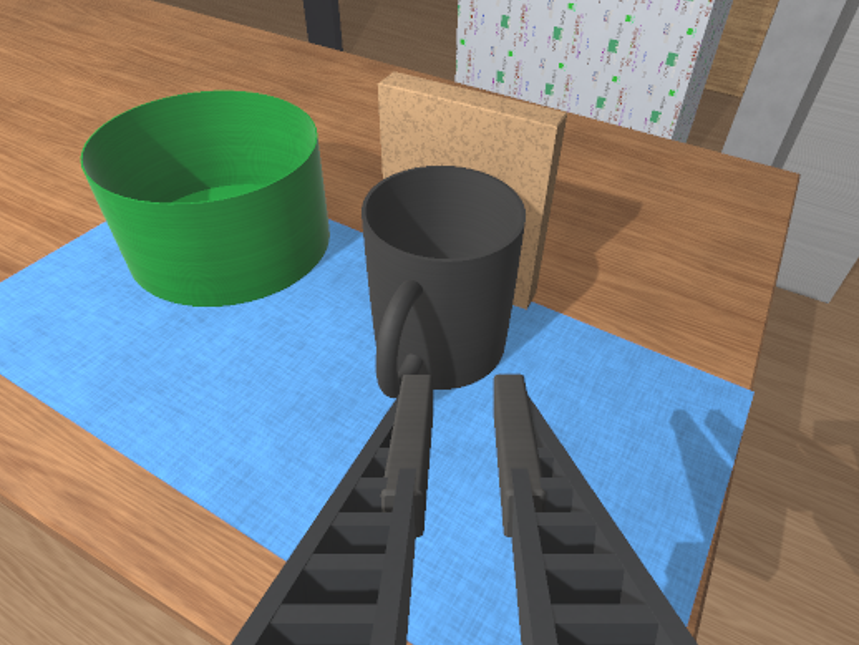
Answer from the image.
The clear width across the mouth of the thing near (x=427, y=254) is 7.7 cm.
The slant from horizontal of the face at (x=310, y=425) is 0 deg.
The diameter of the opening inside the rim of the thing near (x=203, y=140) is 13.4 cm.
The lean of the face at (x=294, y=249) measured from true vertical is 1 deg.
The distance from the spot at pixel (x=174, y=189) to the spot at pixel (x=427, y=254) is 21.2 cm.
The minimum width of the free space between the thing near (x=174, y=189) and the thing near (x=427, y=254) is 6.4 cm.
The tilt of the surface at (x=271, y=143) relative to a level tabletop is 89 deg.
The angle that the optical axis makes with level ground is 46 deg.
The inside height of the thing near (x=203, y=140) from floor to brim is 7.4 cm.
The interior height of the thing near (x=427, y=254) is 9.1 cm.
